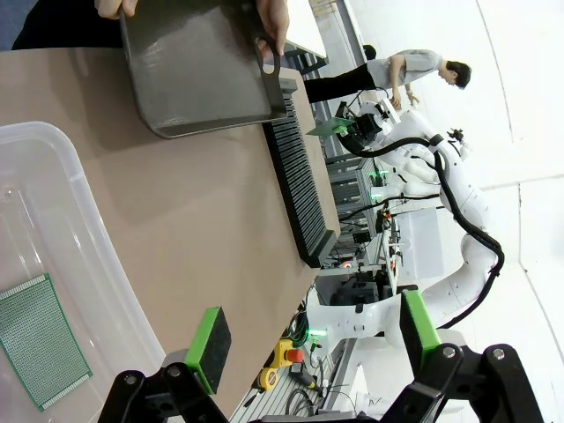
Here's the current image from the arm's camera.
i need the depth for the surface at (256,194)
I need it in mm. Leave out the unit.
660
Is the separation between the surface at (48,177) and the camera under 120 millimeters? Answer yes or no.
No
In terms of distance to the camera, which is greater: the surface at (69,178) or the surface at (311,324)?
surface at (311,324)
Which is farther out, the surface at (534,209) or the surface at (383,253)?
surface at (534,209)
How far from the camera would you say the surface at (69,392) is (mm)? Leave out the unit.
241
